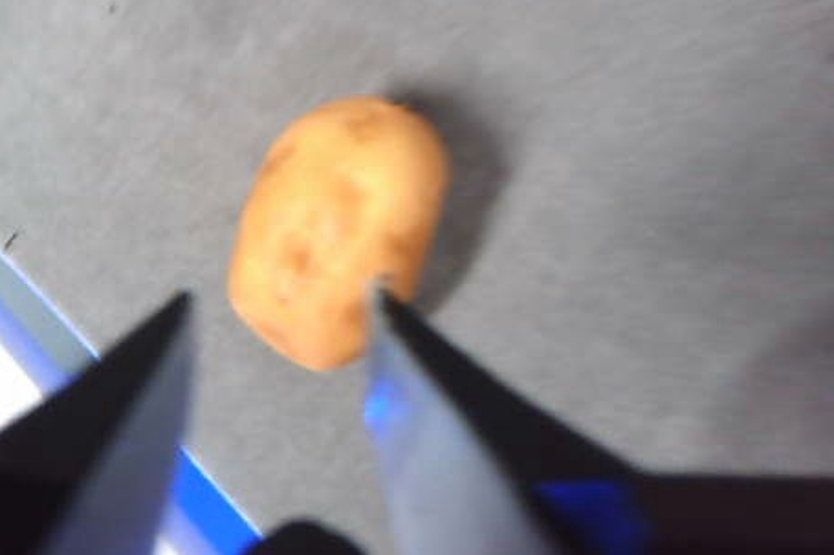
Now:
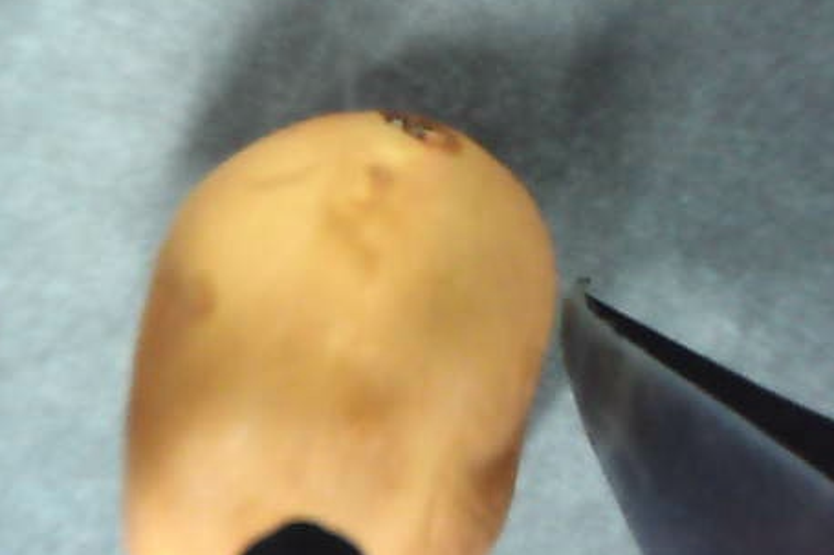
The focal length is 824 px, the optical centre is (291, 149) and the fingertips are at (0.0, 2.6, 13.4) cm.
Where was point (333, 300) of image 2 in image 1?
[343, 151]
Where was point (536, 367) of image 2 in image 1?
[428, 208]
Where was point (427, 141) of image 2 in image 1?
[396, 107]
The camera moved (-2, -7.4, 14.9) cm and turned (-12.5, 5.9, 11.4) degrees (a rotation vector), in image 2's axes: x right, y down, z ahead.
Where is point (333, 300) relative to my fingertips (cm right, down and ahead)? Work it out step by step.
Match in image 1: (343, 151)
Lens distortion: small
Corrected for the turn = (343, 151) rotated by (12.5, -5.9, -11.4) degrees = (240, -33)
Shift in y = -33 - 300 = -333 px
Pixels from centre = -33 - 149 = -182 px
Depth = (focal length * move down - pixels from centre * move ahead) / shift = (824 * (-7.4) - (-182) * 14.9) / (-333) = (-6097.6 - (-2711.8)) / (-333) = -3385.8 / (-333) = 10.2 cm
Right of the camera = (x - centre x) * depth / focal length = (333 - 291) * 10.2 / 824 = 0.5 cm
Down from the camera = (y - centre y) * depth / focal length = (300 - 149) * 10.2 / 824 = 1.9 cm
From the fingertips = (right, down, depth) - fingertips = (0.5, 1.9, 10.2) - (0.0, 2.6, 13.4) = (0.5, -0.7, -3.2) cm
If I closed now, would that point be between the fingertips? no
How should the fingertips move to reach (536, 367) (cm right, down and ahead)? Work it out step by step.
Match in image 1: (428, 208)
Lens distortion: small
Corrected for the turn = (428, 208) rotated by (12.5, -5.9, -11.4) degrees = (334, 9)
Shift in y = 9 - 367 = -358 px
Pixels from centre = 9 - 149 = -140 px
Depth = (focal length * move down - pixels from centre * move ahead) / shift = (824 * (-7.4) - (-140) * 14.9) / (-358) = (-6097.6 - (-2086)) / (-358) = -4011.6 / (-358) = 11.2 cm
Right of the camera = (x - centre x) * depth / focal length = (536 - 291) * 11.2 / 824 = 3.3 cm
Down from the camera = (y - centre y) * depth / focal length = (367 - 149) * 11.2 / 824 = 3.0 cm
From the fingertips = (right, down, depth) - fingertips = (3.3, 3.0, 11.2) - (0.0, 2.6, 13.4) = (3.3, 0.4, -2.2) cm
If I closed now, would that point be between the fingertips? maybe
